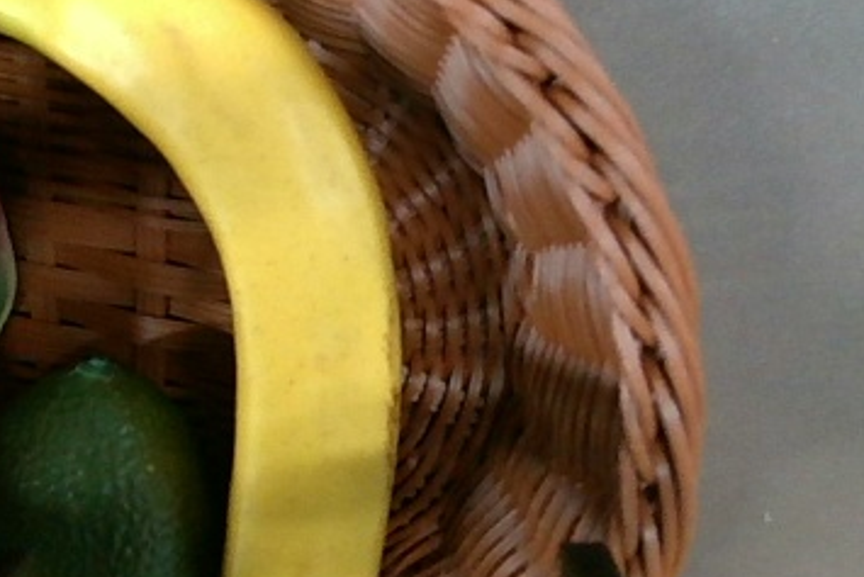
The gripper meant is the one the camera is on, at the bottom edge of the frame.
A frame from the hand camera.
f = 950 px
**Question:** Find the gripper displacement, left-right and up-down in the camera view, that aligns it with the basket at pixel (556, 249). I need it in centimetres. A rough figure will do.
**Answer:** right by 5, up by 5

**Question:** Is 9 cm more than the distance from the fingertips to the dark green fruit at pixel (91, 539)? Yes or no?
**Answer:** yes

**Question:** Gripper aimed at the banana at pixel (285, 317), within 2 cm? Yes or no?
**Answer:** no

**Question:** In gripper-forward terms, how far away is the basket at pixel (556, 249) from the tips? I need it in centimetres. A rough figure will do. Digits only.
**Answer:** 3

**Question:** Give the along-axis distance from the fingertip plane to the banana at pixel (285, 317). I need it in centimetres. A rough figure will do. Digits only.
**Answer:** 3

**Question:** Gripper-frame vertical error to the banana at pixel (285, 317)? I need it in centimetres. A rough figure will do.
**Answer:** up by 4

